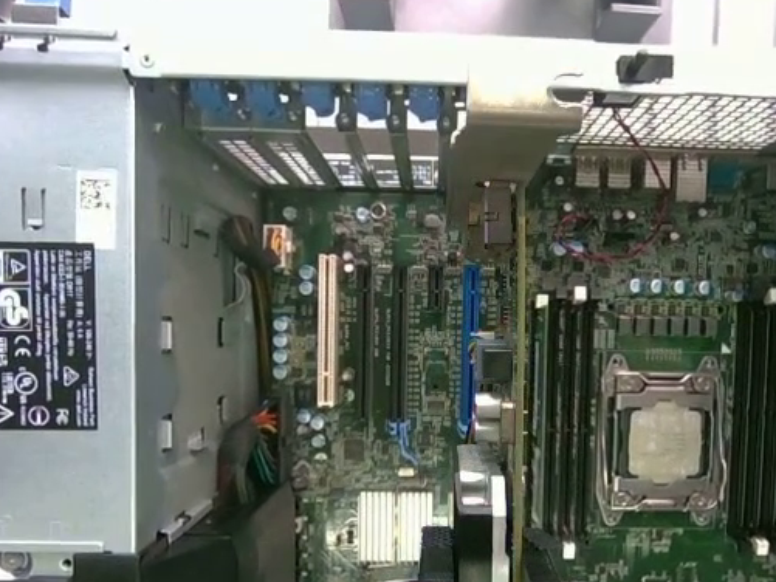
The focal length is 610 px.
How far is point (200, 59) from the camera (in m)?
0.200
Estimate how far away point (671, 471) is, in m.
0.360
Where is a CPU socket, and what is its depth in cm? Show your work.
Pixel: (662, 452)
Edges: (661, 373), (661, 510)
Size in pixels = 510 - 373 = 137 px
Physical size: about 8.1 cm
Depth = focal length * physical size / size in pixels = 610 * 8.1 / 137 = 36.1 cm
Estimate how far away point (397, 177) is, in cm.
32.2
